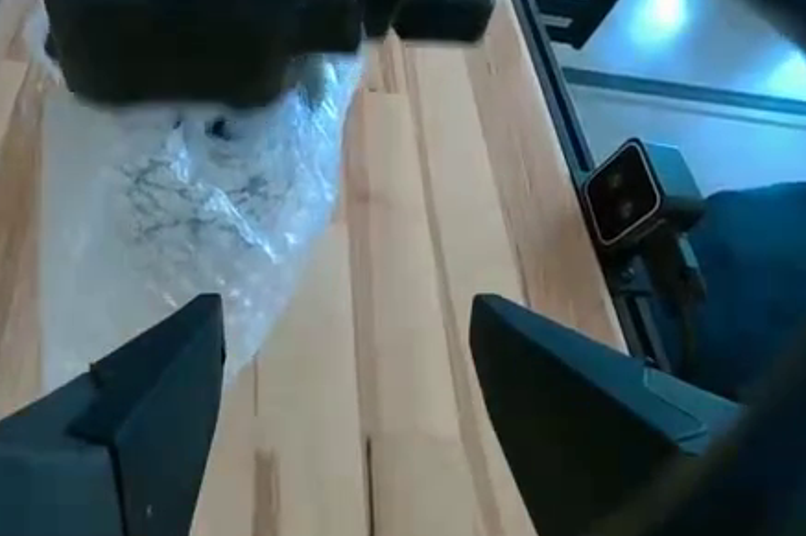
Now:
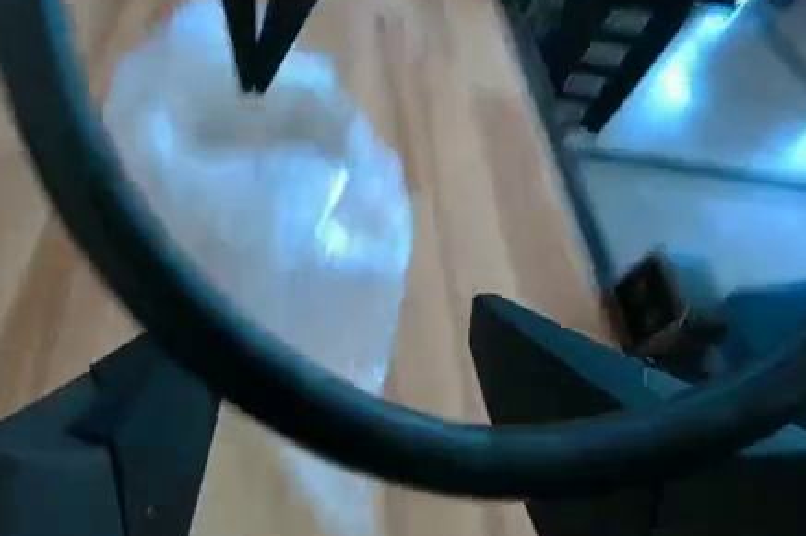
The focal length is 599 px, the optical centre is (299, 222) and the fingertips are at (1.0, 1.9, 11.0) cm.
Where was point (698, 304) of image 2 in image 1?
[672, 193]
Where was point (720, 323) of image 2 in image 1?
[695, 210]
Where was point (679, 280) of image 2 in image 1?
[654, 170]
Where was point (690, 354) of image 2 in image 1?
[664, 243]
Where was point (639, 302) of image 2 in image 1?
[613, 192]
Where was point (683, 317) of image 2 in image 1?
[657, 206]
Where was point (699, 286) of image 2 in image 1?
[676, 178]
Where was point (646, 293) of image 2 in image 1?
[621, 183]
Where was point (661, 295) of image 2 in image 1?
[635, 184]
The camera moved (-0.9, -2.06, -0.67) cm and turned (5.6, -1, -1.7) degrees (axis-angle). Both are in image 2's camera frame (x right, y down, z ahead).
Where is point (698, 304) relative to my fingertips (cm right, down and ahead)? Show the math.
In image 1: (672, 193)
Lens distortion: small
Without the rotation = (672, 193) rotated by (-5.6, 1, 1.7) degrees = (687, 263)
Shift in y = 263 - 304 = -41 px
Pixels from centre = 263 - 222 = 41 px
Depth = (focal length * move down - pixels from centre * move ahead) / shift = (599 * (-2.06) - 41 * (-0.67)) / (-41) = (-1233.94 - (-27.47)) / (-41) = -1206.47 / (-41) = 29.4 cm
Right of the camera ≈ 19.8 cm
Down from the camera ≈ 4.1 cm
Offset = (right, down, depth) - fingertips = (19.8, 4.1, 29.4) - (1.0, 1.9, 11.0) = (18.8, 2.2, 18.4) cm
Between the fingers? no
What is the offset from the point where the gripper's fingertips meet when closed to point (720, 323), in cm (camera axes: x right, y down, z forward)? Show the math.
In image 1: (695, 210)
Lens distortion: small
Without the rotation = (695, 210) rotated by (-5.6, 1, 1.7) degrees = (711, 281)
Shift in y = 281 - 323 = -42 px
Pixels from centre = 281 - 222 = 59 px
Depth = (focal length * move down - pixels from centre * move ahead) / shift = (599 * (-2.06) - 59 * (-0.67)) / (-42) = (-1233.94 - (-39.53)) / (-42) = -1194.41 / (-42) = 28.4 cm
Right of the camera ≈ 20.2 cm
Down from the camera ≈ 4.8 cm
Offset = (right, down, depth) - fingertips = (20.2, 4.8, 28.4) - (1.0, 1.9, 11.0) = (19.2, 2.9, 17.4) cm
Between the fingers? no
